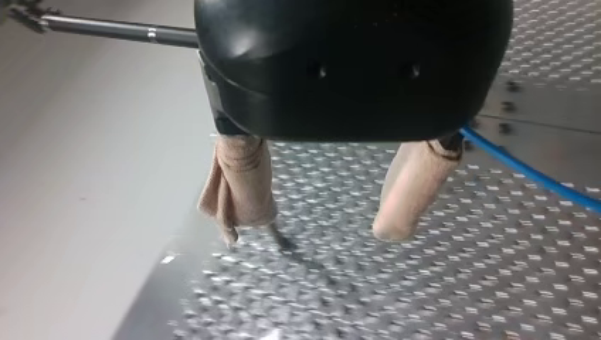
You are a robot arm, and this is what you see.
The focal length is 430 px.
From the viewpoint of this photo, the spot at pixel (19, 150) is 55.9 centimetres away.
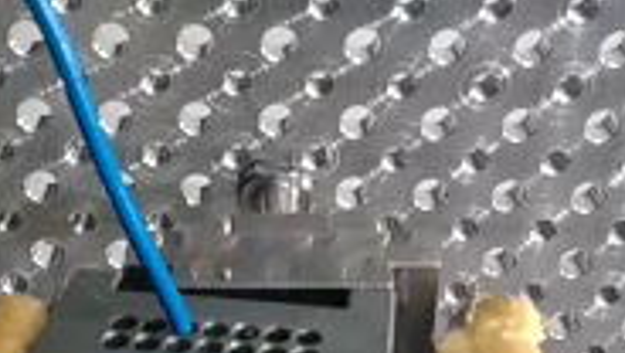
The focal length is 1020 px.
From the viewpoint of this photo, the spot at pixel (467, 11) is 24.5 centimetres away.
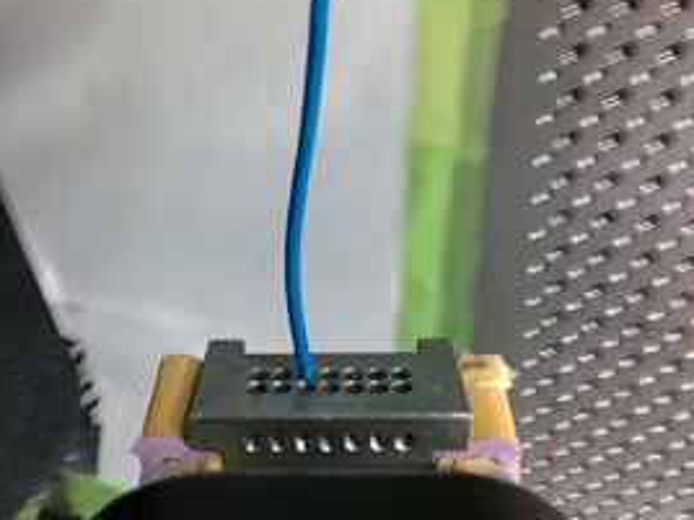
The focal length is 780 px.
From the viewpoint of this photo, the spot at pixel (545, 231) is 40.3 centimetres away.
